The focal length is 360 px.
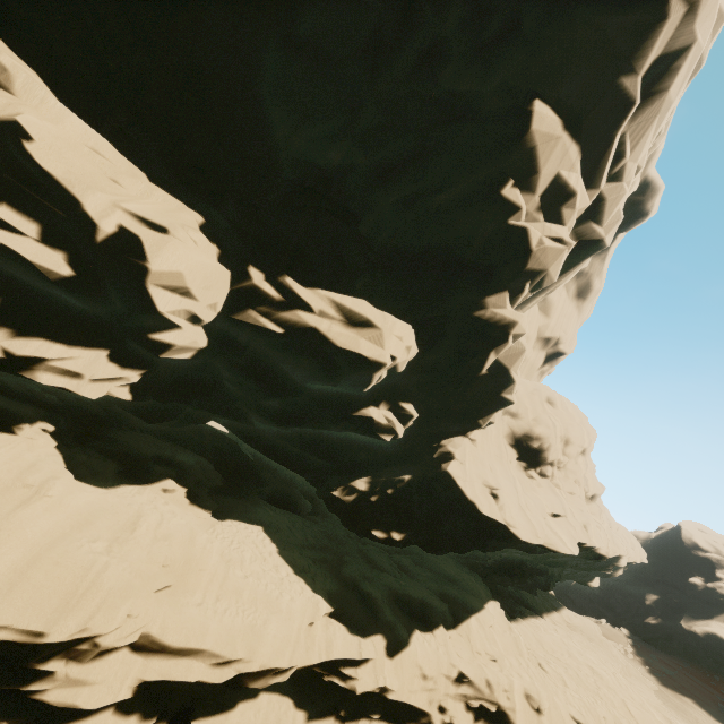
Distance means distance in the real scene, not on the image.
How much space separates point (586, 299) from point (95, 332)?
36576 mm

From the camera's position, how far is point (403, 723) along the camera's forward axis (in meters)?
13.5

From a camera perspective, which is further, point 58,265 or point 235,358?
point 235,358

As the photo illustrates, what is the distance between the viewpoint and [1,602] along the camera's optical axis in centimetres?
742

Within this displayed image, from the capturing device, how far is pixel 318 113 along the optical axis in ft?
45.2

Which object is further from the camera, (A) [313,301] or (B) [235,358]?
(B) [235,358]

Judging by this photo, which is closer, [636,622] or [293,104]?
[293,104]

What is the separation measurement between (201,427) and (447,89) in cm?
2001

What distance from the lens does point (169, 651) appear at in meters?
9.72

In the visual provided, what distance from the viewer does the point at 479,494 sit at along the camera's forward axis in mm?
15984

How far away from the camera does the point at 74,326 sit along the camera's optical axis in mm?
10039

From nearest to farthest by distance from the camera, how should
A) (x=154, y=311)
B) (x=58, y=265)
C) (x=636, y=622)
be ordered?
(x=58, y=265), (x=154, y=311), (x=636, y=622)

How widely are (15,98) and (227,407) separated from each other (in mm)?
12495

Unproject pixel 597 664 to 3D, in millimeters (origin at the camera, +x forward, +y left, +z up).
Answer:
(20562, -13398, -17189)

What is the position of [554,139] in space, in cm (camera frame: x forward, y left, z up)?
(1470, -783, 902)

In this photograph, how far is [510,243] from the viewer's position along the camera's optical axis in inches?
607

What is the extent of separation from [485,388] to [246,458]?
555 inches

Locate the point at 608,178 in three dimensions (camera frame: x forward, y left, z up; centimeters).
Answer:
(1730, -1176, 878)

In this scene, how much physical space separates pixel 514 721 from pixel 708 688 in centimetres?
4989

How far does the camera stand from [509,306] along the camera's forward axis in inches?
666

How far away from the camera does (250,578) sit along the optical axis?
42.5ft

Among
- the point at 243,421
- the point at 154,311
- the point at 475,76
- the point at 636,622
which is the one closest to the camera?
the point at 154,311

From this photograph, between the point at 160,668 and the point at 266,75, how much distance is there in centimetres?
1908
